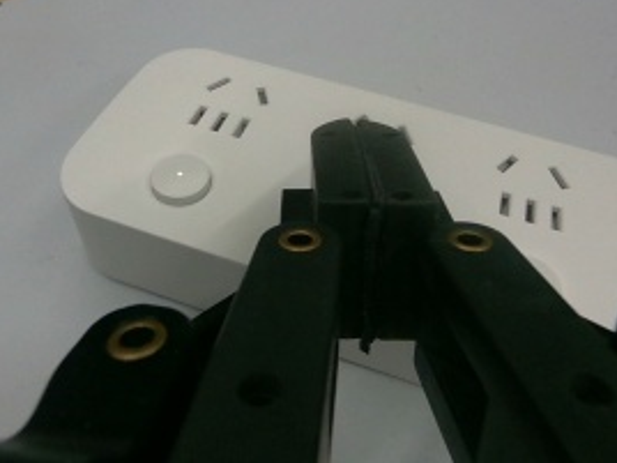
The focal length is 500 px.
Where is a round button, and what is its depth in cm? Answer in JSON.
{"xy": [180, 180], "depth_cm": 12.4}
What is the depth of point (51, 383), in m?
0.06
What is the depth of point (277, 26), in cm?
22.3
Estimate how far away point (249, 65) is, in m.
0.16
